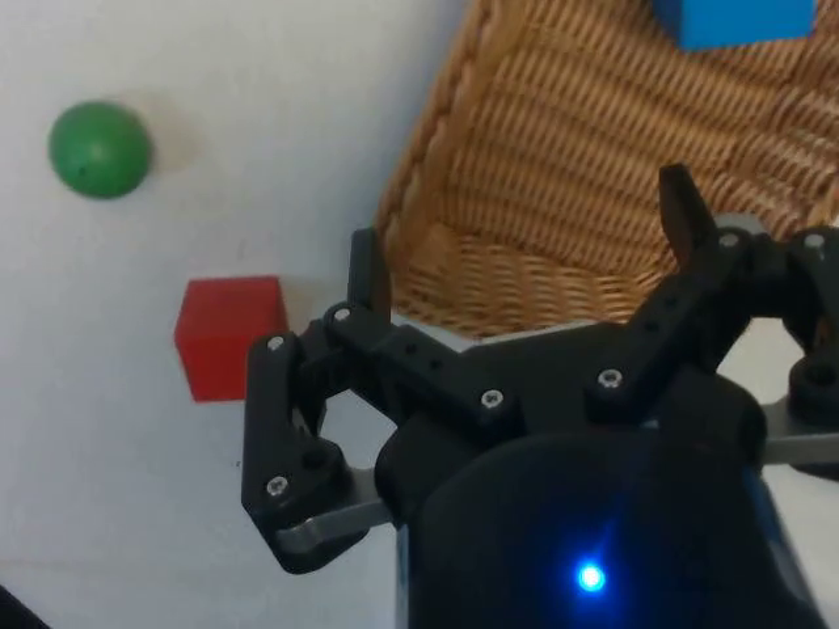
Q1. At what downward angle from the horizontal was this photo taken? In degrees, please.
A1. 52

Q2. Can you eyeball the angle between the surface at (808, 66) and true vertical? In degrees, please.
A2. 25

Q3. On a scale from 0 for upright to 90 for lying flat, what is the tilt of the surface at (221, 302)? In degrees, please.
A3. 1

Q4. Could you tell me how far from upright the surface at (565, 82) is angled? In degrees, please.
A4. 87

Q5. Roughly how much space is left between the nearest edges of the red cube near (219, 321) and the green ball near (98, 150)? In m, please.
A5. 0.07

